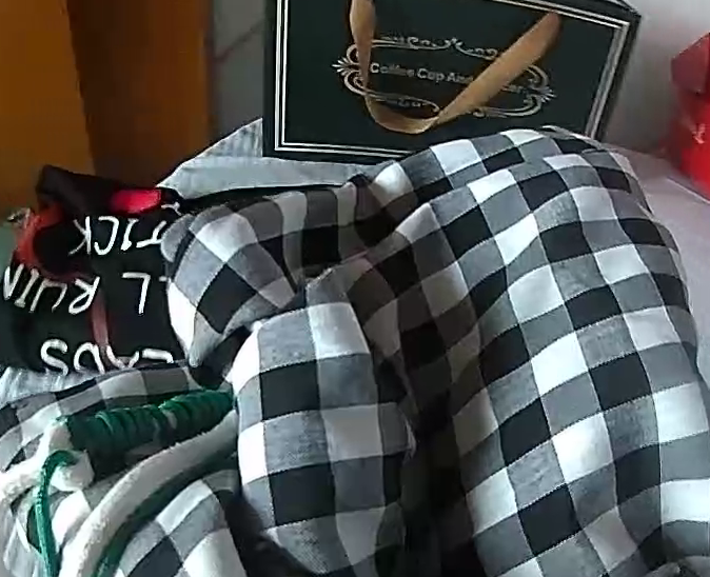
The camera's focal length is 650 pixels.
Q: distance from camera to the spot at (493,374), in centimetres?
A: 13.2 centimetres.
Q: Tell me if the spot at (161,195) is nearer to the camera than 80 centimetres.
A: Yes.
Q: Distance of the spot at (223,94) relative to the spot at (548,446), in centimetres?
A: 68.1 centimetres.
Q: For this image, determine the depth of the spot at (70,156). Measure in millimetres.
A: 635 millimetres.
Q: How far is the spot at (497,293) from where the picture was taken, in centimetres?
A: 13.7 centimetres.
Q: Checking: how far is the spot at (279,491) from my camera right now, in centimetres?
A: 9.7 centimetres.
